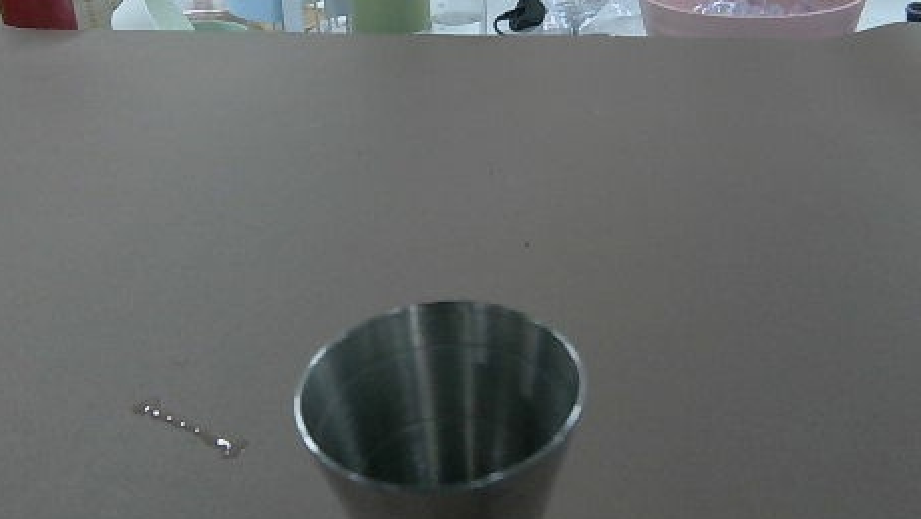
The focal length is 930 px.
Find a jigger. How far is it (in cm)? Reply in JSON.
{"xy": [437, 415], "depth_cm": 17.6}
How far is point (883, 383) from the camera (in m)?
0.33
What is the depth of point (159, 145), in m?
0.56
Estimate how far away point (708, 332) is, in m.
0.36
